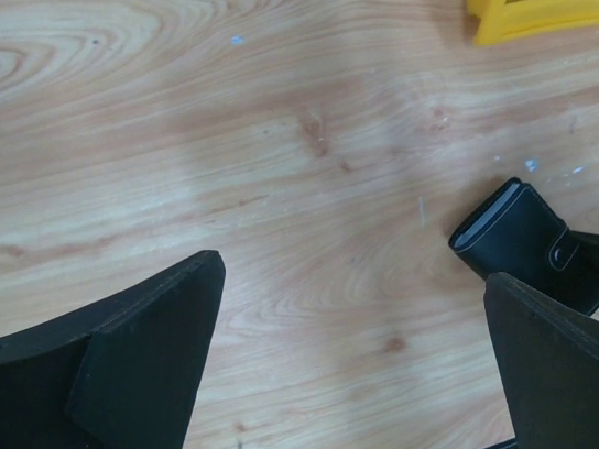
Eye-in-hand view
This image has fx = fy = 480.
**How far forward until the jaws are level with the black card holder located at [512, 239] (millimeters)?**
approx. 117 millimeters

